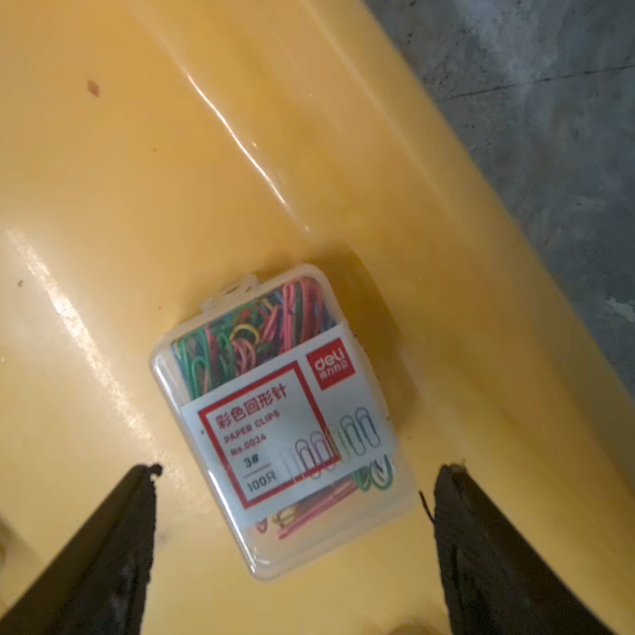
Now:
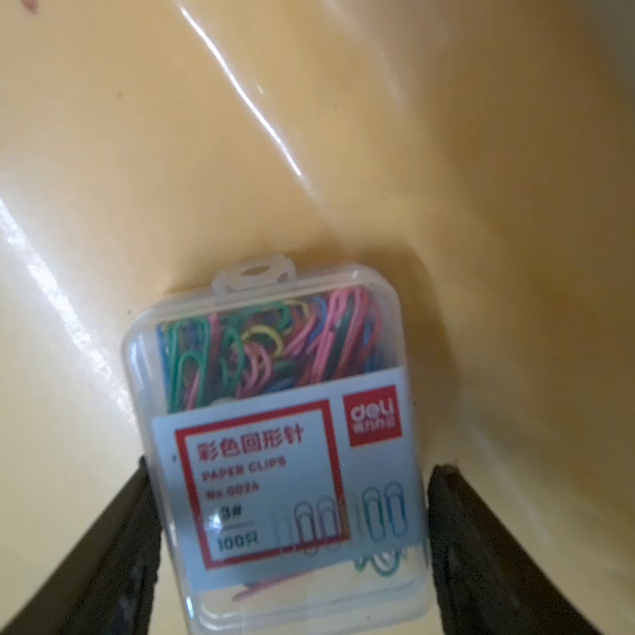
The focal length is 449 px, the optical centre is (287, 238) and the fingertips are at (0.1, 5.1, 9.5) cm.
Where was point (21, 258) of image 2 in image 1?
[80, 270]
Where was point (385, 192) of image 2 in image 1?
[341, 212]
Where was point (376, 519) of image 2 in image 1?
[355, 438]
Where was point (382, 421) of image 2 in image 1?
[338, 365]
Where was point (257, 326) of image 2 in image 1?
[238, 326]
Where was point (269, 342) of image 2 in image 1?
[249, 335]
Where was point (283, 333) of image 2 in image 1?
[258, 326]
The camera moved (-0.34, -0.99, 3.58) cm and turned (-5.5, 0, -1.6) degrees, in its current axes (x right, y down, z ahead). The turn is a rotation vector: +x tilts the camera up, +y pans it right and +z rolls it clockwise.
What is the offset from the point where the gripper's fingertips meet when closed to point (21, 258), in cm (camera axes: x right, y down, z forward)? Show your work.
Match in image 1: (80, 270)
Lens distortion: small
Without the rotation = (80, 270) rotated by (5.5, 0, 1.6) degrees = (80, 221)
Shift in x = 80 - 21 = 59 px
Pixels from centre = 80 - 287 = -207 px
Depth = (focal length · move right - pixels from centre · move ahead) / shift = (449 · (-0.34) - (-207) · 3.58) / 59 = (-152.66 - (-741.06)) / 59 = 588.4 / 59 = 10.0 cm
Right of the camera = (x - centre x) · depth / focal length = (21 - 287) · 10.0 / 449 = -5.9 cm
Down from the camera = (y - centre y) · depth / focal length = (258 - 238) · 10.0 / 449 = 0.4 cm
From the fingertips = (right, down, depth) - fingertips = (-5.9, 0.4, 10.0) - (0.1, 5.1, 9.5) = (-6.0, -4.7, 0.5) cm
Between the fingers? no
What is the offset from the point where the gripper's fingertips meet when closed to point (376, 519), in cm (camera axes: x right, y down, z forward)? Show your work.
Match in image 1: (355, 438)
Lens distortion: small
Without the rotation = (355, 438) rotated by (5.5, 0, 1.6) degrees = (348, 390)
Shift in y = 390 - 519 = -129 px
Pixels from centre = 390 - 238 = 152 px
Depth = (focal length · move down - pixels from centre · move ahead) / shift = (449 · (-0.99) - 152 · 3.58) / (-129) = (-444.51 - 544.16) / (-129) = -988.67 / (-129) = 7.7 cm
Right of the camera ≈ 1.5 cm
Down from the camera ≈ 4.5 cm
From the fingertips = (right, down, depth) - fingertips = (1.5, 4.5, 7.7) - (0.1, 5.1, 9.5) = (1.4, -0.6, -1.8) cm
Between the fingers? maybe
